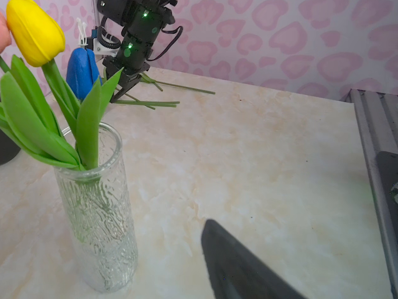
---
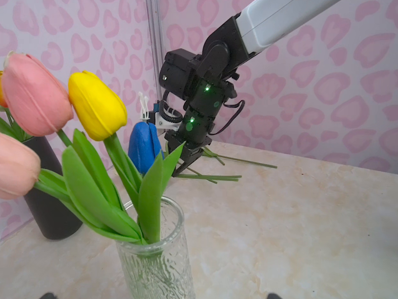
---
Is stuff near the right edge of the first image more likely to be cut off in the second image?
yes

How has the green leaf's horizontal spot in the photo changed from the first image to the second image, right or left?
right

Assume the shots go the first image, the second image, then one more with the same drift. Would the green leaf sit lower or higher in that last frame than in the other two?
lower

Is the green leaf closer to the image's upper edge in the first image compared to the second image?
yes

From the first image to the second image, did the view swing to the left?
yes

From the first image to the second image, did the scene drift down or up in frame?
down

